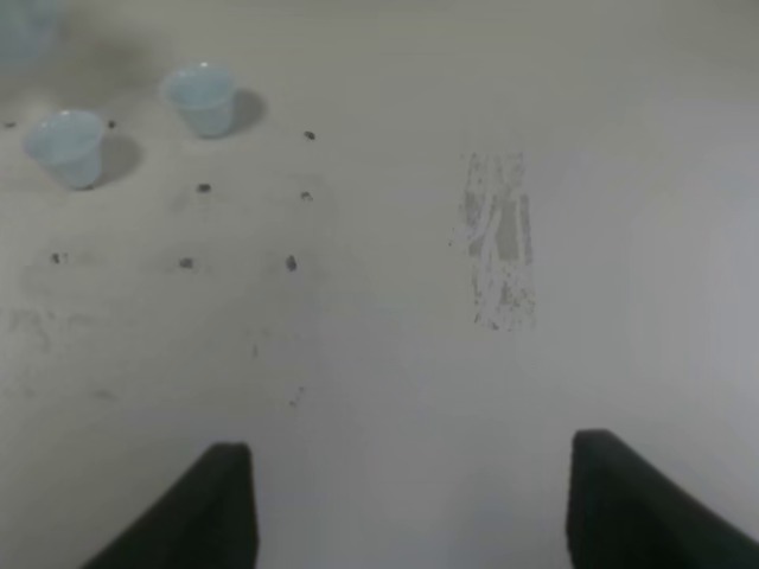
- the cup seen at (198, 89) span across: 0.056 m.
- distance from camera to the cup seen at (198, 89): 0.569 m.
